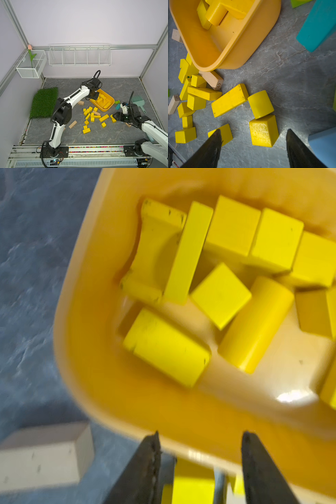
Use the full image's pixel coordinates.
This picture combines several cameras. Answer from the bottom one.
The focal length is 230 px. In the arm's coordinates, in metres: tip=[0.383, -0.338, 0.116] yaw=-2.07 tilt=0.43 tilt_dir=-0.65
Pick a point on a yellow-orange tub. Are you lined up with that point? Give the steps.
Yellow-orange tub: at (90, 256)
Where the gripper would land: (188, 384)
Gap right in the picture ≈ -0.052 m
Gap up in the picture ≈ 0.079 m
Picture right, in the arm's axes = (cos(yaw), sin(yaw)) = (cos(-2.07), sin(-2.07)) = (-0.479, -0.878)
Picture up, in the arm's axes = (-sin(yaw), cos(yaw)) = (0.878, -0.479)
Move = gap right × picture right + gap up × picture up = -0.052 × (-0.479, -0.878) + 0.079 × (0.878, -0.479) = (0.094, 0.008) m
New position = tip + move = (0.383, -0.338) + (0.094, 0.008) = (0.477, -0.330) m
Distance to move = √(0.094² + 0.008²) = 0.094 m
Lined up (within 0.02 m)? 0.094 ≥ 0.02, so no
